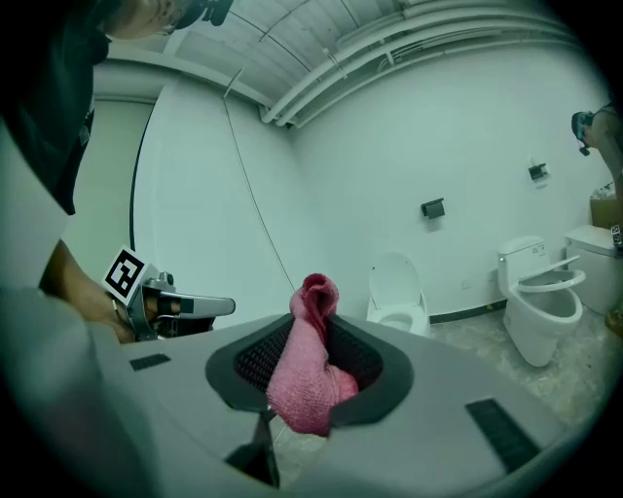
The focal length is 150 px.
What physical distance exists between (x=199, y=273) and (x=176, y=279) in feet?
0.38

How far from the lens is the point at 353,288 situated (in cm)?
145.2

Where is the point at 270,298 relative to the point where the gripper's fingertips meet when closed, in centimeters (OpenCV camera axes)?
(-27.2, 29.4, 82.0)

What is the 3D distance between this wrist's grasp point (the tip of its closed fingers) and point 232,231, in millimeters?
884

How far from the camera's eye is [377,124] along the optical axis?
42.08 inches

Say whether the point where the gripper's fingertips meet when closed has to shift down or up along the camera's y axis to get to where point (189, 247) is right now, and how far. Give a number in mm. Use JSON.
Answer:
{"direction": "up", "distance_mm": 46}

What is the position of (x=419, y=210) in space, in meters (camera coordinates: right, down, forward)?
(0.866, -0.289, 1.016)

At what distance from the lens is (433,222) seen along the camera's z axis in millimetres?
958

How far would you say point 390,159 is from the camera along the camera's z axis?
3.526ft

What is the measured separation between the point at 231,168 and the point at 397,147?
1360 millimetres

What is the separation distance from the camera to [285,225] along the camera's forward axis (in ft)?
3.98

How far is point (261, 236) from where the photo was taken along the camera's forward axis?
100.0 cm

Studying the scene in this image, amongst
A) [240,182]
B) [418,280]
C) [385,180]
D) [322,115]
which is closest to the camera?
[418,280]

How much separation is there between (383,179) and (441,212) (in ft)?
1.82

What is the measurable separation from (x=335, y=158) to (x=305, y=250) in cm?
100.0

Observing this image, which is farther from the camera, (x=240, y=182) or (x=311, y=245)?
(x=311, y=245)

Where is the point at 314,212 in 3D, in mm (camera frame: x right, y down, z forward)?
(33, -375, 1604)

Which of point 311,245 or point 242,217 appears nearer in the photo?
point 242,217

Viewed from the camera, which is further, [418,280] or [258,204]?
[258,204]

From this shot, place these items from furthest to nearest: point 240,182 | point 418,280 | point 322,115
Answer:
point 322,115 → point 240,182 → point 418,280

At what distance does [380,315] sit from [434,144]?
1.40 m

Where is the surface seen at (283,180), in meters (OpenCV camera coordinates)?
(-0.273, -0.637, 1.334)

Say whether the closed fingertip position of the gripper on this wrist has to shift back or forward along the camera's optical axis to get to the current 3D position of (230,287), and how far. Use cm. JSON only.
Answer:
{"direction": "forward", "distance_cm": 63.7}

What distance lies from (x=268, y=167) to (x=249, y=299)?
110.5 cm

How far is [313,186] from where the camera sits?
156.9 cm

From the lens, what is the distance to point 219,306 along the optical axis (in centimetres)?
18.3

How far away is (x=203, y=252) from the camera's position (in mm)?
676
